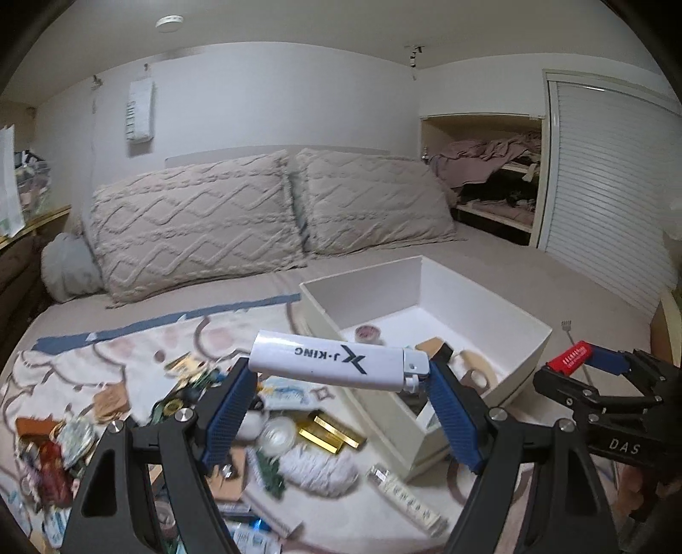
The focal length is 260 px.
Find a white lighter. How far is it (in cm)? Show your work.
Pixel: (294, 356)
Opposite edges: (336, 385), (342, 341)
Span in the image = sqrt((342 - 336)**2 + (385 - 341)**2) = 44 px
True span ~ 1.8 cm
Distance = focal length * true span / span in the image = 260 * 1.8 / 44 = 10.6 cm
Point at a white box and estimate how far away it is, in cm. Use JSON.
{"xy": [415, 298], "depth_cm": 54.5}
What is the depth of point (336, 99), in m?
1.046
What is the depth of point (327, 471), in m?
0.216
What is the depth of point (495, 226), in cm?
111.0
